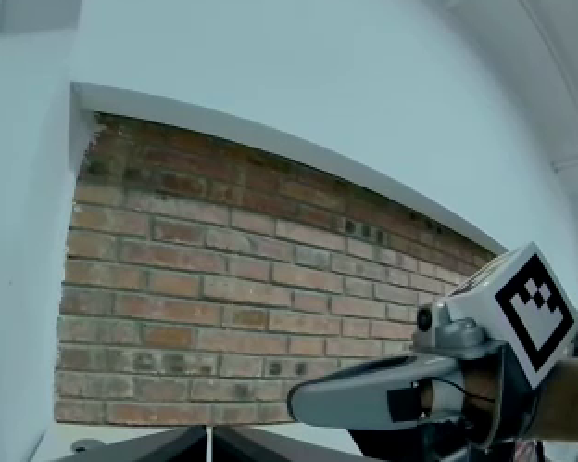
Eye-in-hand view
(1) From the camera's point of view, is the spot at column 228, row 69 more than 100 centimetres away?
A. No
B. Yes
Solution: A
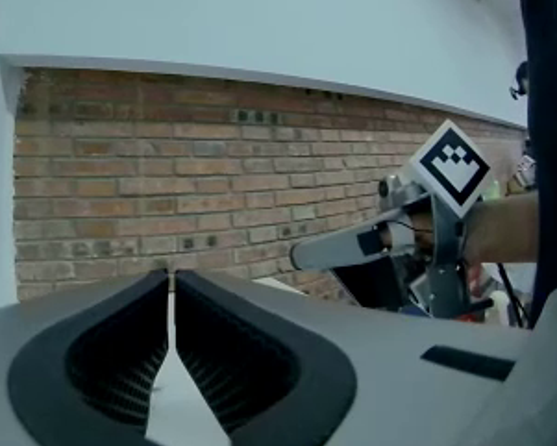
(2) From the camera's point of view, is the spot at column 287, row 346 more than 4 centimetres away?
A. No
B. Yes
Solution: B
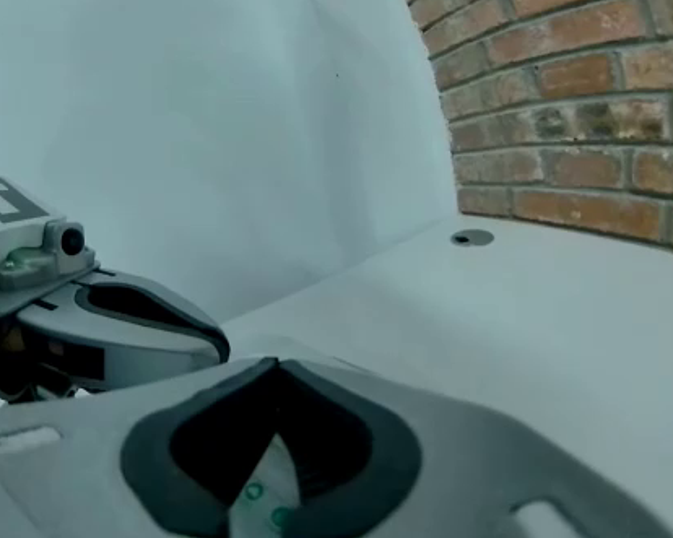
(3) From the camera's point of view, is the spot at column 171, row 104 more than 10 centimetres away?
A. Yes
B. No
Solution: A
